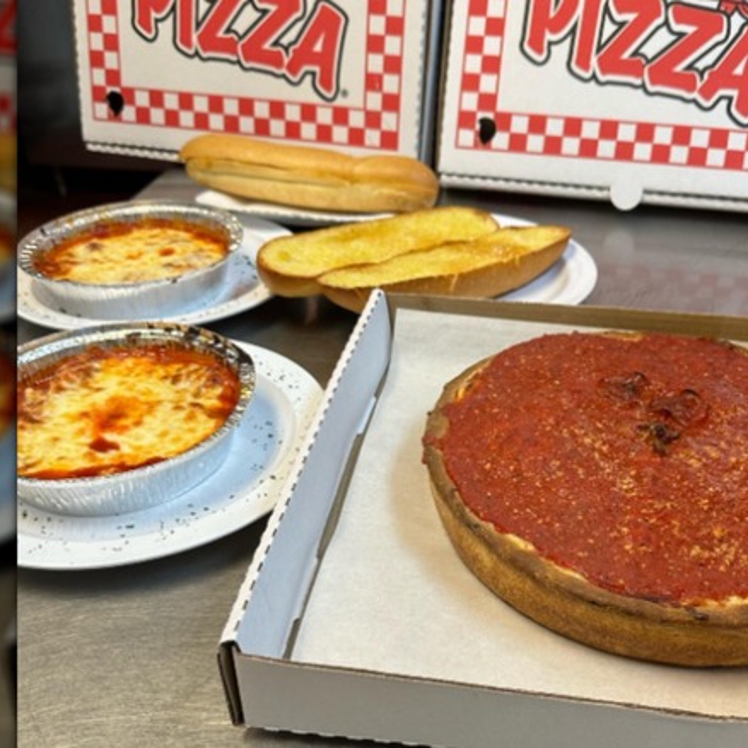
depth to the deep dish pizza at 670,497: 34 inches
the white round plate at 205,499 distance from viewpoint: 34 inches
